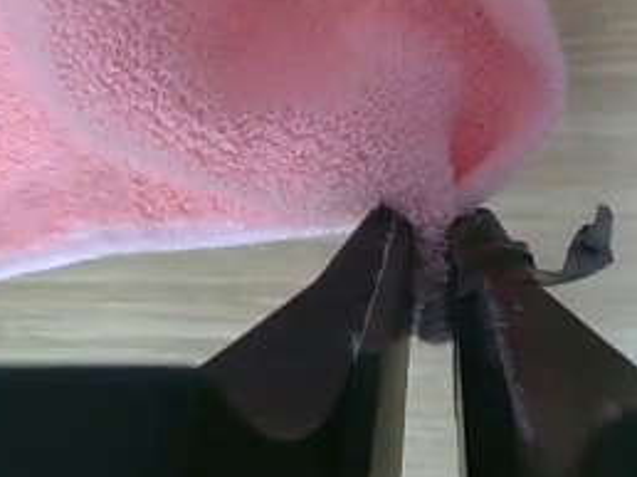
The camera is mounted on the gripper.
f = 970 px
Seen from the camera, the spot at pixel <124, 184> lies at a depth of 19.0 centimetres.
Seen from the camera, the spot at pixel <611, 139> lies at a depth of 17.1 centimetres.
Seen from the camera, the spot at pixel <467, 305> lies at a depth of 11.6 centimetres.
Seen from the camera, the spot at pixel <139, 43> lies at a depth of 16.3 centimetres.
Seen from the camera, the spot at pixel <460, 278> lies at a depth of 12.1 centimetres.
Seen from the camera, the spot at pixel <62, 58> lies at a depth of 17.1 centimetres.
